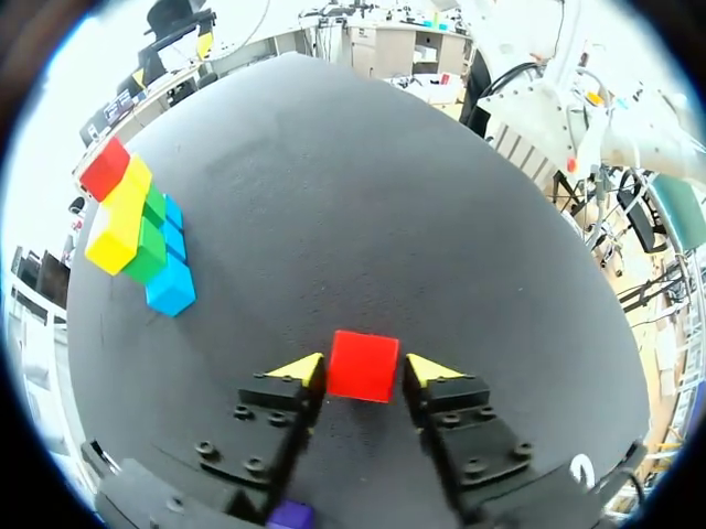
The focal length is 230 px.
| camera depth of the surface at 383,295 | 14 centimeters |
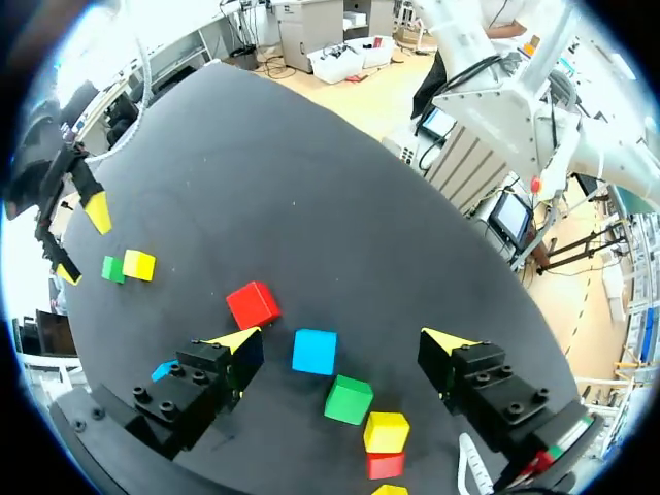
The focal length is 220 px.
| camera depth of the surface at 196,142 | 24 centimeters |
